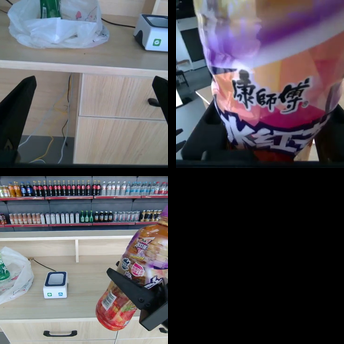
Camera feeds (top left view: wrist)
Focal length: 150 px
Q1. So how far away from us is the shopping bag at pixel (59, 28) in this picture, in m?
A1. 0.264 metres

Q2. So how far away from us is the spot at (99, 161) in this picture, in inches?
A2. 20.4 inches

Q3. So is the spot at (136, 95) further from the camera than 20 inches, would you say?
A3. No

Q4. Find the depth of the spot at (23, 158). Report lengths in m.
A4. 1.046 metres

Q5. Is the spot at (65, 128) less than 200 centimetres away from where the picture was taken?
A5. Yes

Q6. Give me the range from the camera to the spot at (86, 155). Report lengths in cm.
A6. 49.7 centimetres

